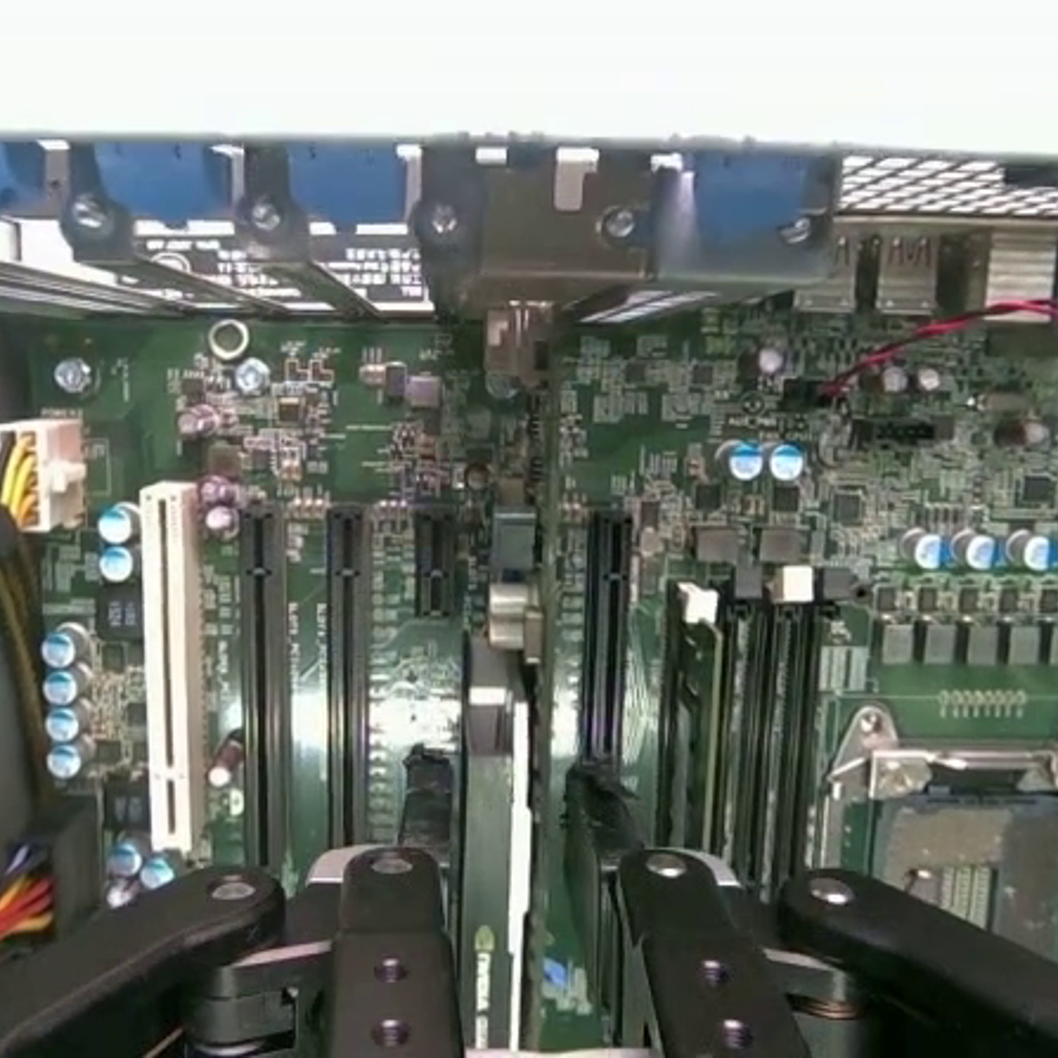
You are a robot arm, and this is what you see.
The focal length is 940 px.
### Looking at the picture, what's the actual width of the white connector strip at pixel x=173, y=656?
1.3 cm

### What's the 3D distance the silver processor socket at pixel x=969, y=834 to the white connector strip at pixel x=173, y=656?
20.1 cm

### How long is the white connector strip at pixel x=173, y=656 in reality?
8.8 cm

